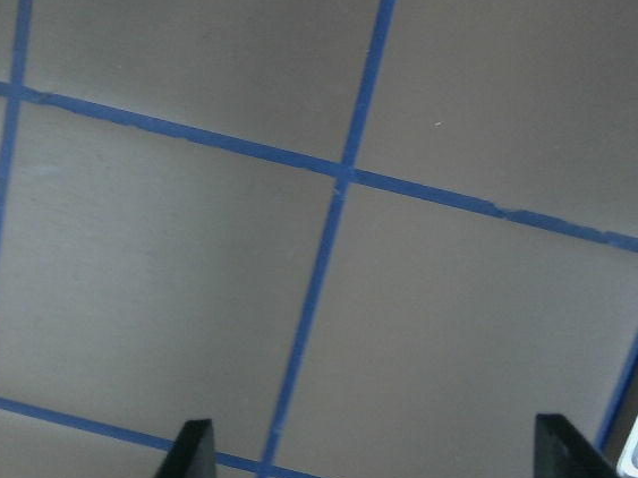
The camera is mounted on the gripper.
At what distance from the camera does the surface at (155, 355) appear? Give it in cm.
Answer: about 40.6 centimetres
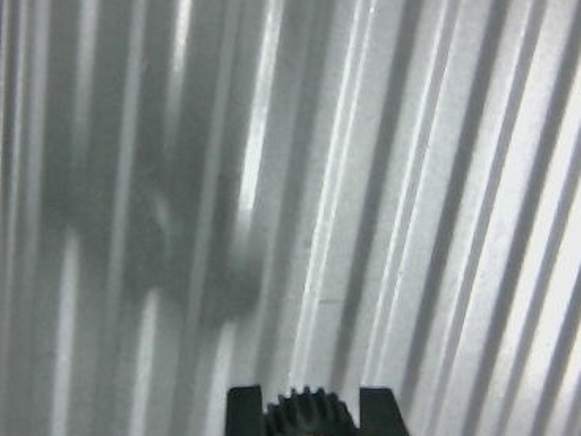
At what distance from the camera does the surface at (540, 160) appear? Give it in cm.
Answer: about 18.2 centimetres
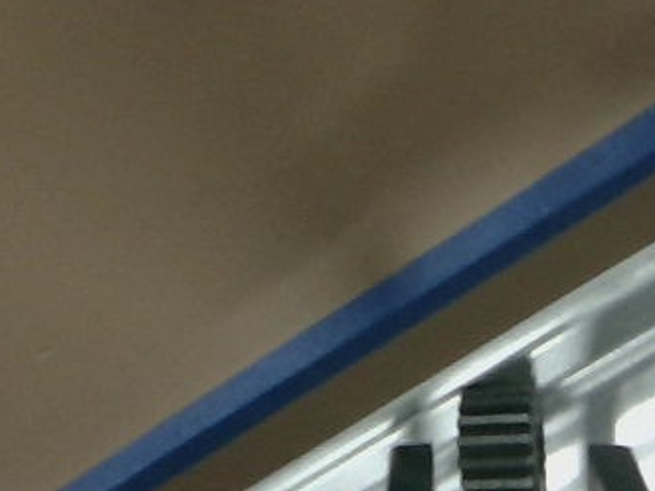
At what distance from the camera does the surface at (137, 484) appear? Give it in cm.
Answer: about 18.4 centimetres
